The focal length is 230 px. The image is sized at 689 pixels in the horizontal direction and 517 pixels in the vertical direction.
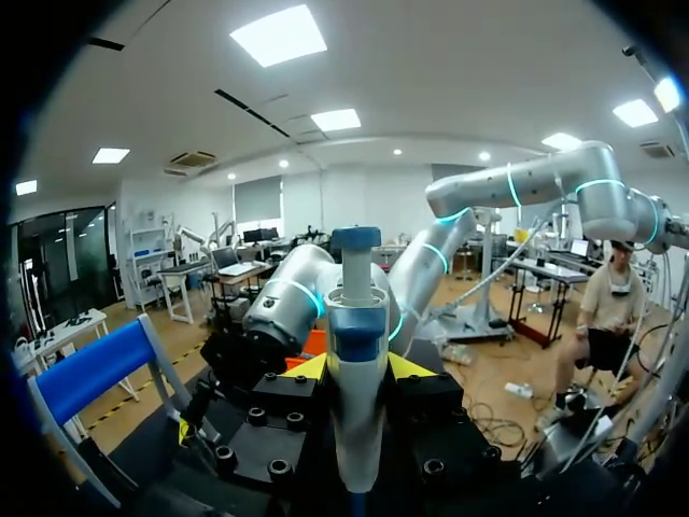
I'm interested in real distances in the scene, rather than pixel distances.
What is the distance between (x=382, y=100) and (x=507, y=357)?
301.2 cm

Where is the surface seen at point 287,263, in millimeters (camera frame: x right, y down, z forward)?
(-112, -10, 369)

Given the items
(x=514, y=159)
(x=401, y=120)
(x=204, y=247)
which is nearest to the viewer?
(x=204, y=247)

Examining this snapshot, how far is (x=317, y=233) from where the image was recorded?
4619mm

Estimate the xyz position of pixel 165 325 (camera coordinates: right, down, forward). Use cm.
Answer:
(-269.5, 80.2, 233.1)

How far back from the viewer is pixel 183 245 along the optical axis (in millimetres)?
2402

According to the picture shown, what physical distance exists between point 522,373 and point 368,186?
472.5 cm

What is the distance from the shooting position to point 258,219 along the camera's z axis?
5.643m

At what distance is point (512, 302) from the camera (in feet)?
6.786

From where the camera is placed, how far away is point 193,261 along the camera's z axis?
3.001m

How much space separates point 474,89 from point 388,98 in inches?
39.76

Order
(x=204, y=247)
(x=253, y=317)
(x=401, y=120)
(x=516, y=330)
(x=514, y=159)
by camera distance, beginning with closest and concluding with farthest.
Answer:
(x=253, y=317)
(x=516, y=330)
(x=204, y=247)
(x=401, y=120)
(x=514, y=159)

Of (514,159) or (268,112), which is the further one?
(514,159)

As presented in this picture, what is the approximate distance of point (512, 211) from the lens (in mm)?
4660

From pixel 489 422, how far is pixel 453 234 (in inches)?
50.09

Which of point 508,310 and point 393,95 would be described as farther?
point 508,310

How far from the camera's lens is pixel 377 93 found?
197.2 centimetres

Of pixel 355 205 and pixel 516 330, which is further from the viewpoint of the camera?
pixel 355 205

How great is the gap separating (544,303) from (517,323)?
1225 millimetres

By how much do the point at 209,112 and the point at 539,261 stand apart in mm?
3937

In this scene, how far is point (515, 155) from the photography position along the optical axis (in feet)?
10.759

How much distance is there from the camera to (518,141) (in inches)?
107.45

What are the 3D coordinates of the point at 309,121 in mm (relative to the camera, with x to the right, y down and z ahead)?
(-634, -2044, 2633)
